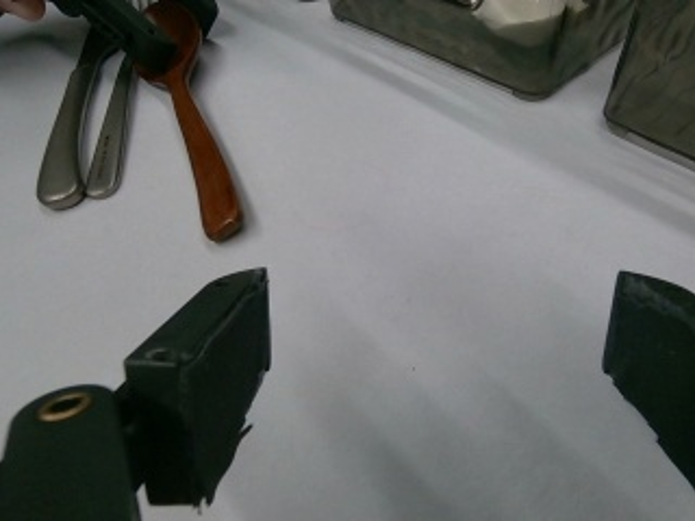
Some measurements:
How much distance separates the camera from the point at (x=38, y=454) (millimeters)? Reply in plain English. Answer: 53mm from the camera.
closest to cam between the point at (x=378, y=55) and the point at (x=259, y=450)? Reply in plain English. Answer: The point at (x=259, y=450) is closer to the camera.
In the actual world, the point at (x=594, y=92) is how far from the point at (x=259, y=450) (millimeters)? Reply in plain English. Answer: approx 194mm
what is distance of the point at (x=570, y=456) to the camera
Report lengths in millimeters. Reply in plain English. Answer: I'd estimate 110mm.
